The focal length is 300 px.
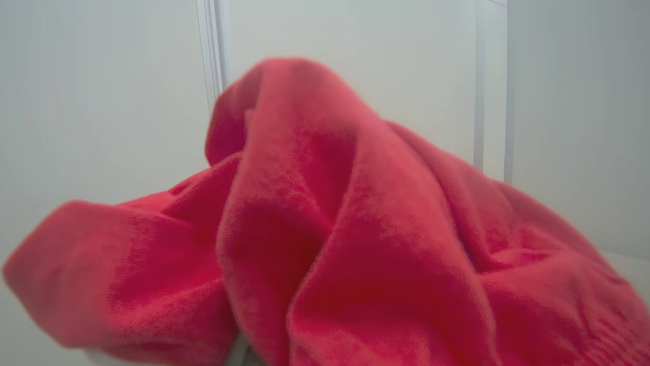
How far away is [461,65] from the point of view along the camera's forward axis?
114.4 centimetres

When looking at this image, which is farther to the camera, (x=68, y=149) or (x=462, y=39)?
(x=462, y=39)

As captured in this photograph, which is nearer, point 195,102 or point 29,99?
point 29,99

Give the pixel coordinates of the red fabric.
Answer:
(368, 252)

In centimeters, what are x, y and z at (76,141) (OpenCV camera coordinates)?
(-50.9, -8.4, 56.5)

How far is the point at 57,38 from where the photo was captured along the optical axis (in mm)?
527

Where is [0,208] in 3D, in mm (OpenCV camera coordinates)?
(-616, 49, 502)

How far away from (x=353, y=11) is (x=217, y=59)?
0.44m

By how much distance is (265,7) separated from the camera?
0.74 meters

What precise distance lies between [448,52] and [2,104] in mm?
1262

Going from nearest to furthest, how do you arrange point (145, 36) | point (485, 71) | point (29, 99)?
point (29, 99) < point (145, 36) < point (485, 71)

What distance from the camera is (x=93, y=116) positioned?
57.8 centimetres

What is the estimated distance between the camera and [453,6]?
107.3 centimetres

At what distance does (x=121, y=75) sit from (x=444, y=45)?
103.4 centimetres

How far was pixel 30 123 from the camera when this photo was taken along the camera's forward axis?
0.52 m

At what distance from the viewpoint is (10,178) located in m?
0.51

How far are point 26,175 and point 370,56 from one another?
0.91m

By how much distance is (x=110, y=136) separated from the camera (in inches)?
23.62
